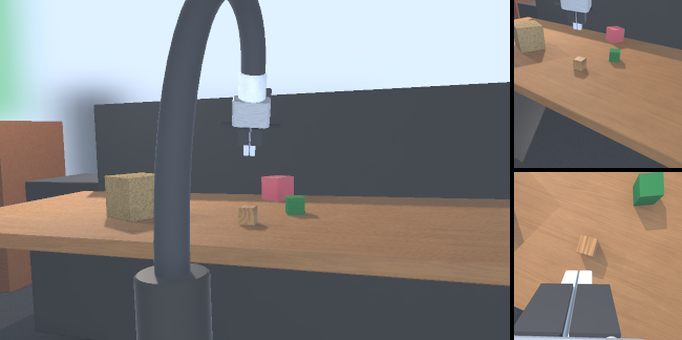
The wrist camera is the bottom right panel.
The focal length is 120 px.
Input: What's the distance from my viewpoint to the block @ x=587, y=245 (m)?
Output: 0.206m
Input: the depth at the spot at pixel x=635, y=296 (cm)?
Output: 24.3cm
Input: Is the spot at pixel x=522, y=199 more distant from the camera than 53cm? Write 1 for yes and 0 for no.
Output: 0
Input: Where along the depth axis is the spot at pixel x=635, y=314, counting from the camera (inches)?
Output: 9.6in
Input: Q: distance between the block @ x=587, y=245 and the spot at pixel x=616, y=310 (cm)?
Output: 14.4cm
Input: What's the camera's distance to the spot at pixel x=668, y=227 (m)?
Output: 0.240m
